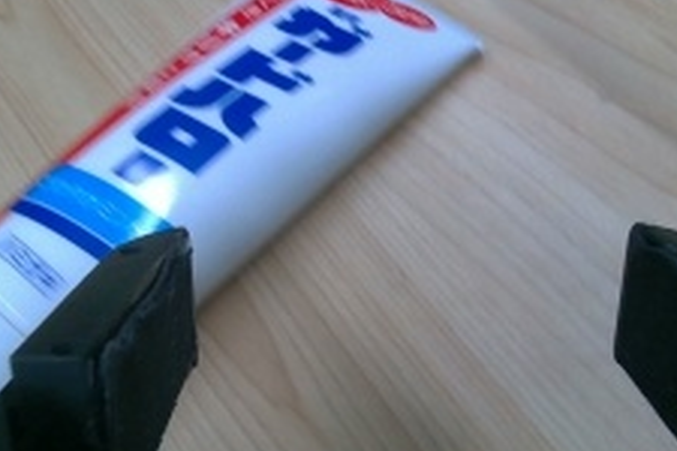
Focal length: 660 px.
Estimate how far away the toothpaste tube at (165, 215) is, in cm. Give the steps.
Physical span ≈ 4.7 cm
Opposite edges: (91, 133), (221, 278)
Span in pixels = sqrt((221 - 91)^2 + (278 - 133)^2) = 195 px
Distance = focal length * physical span / span in pixels = 660 * 4.7 / 195 = 15.9 cm
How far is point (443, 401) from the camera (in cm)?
14.6
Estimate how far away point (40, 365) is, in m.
0.063
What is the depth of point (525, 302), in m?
0.153
